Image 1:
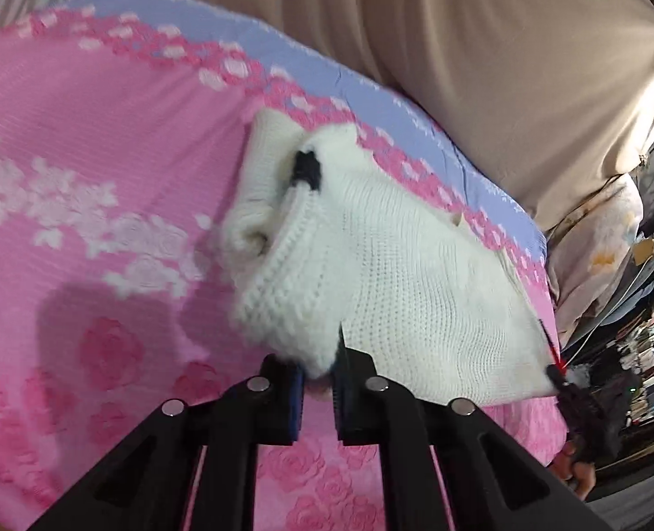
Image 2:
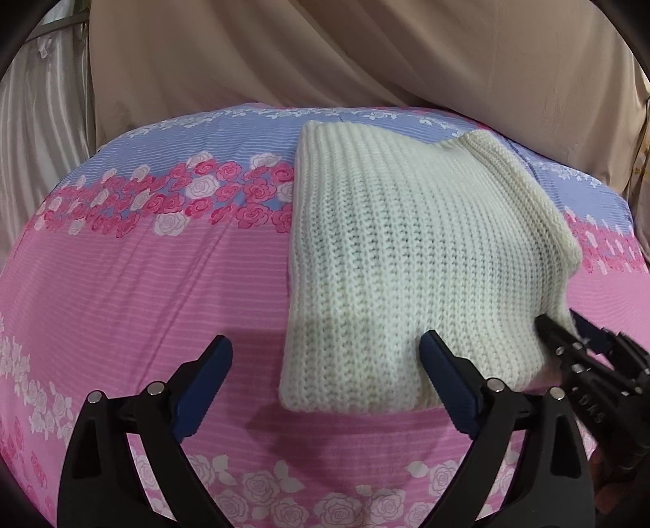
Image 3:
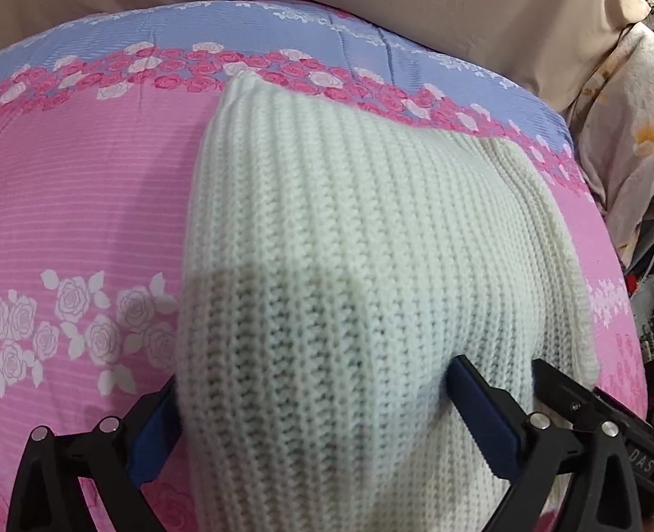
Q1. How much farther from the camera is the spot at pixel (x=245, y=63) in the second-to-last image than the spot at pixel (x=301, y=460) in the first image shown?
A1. 8.7 in

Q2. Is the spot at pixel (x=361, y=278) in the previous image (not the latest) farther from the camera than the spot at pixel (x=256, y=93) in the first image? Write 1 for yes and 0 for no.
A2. 0

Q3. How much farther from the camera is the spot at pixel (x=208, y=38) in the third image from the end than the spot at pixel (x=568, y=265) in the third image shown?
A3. 5.8 in

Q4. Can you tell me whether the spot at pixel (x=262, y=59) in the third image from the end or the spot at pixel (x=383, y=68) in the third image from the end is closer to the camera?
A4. the spot at pixel (x=262, y=59) in the third image from the end

